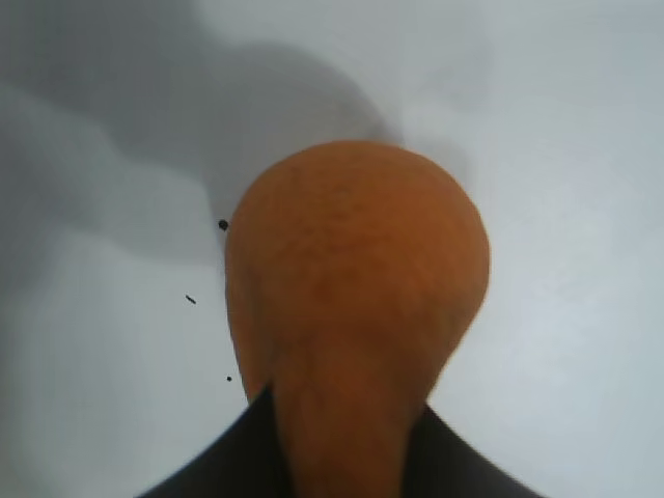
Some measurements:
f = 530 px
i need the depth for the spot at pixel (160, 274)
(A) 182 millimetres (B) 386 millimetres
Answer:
A
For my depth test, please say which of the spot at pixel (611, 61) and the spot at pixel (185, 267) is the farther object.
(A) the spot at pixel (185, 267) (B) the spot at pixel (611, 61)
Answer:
A
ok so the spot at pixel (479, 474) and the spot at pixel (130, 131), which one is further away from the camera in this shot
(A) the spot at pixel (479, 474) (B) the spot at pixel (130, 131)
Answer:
B
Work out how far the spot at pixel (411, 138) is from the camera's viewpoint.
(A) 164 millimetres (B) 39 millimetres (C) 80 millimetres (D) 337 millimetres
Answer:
A
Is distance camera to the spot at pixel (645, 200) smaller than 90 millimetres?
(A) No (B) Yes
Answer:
A
